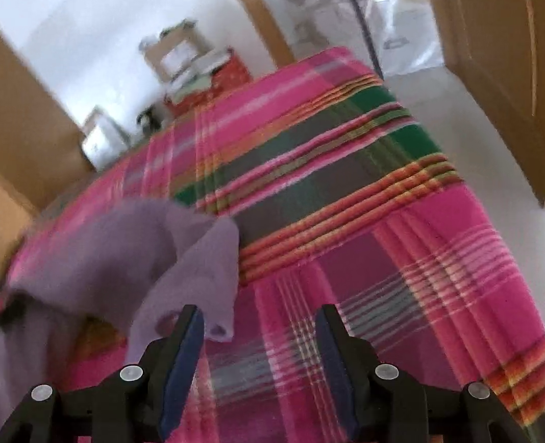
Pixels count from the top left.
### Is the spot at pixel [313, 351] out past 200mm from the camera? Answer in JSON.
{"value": false}

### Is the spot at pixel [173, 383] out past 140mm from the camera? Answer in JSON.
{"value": false}

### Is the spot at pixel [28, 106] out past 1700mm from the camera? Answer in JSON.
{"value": false}

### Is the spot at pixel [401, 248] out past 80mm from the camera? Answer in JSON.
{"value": true}

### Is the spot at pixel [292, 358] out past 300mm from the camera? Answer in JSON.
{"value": false}

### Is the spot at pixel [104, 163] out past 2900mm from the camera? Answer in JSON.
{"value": false}

